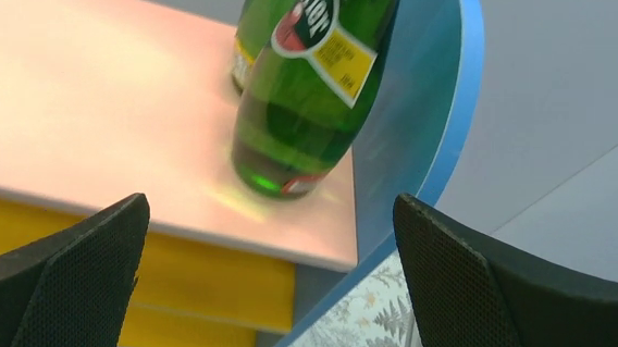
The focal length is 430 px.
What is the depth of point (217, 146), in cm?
28.2
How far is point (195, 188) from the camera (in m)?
0.26
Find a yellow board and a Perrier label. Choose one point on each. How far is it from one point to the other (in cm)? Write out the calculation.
Yellow board: pixel (189, 277), depth ≈ 35.6 cm
Perrier label: pixel (312, 86), depth ≈ 19.7 cm
Gap across the image ≈ 16.3 cm
Depth gap = 35.6 − 19.7 = 15.9 cm
Distance = √(gap across the image² + depth gap²) = √(16.3² + 15.9²) = 22.8 cm
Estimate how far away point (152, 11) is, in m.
0.35
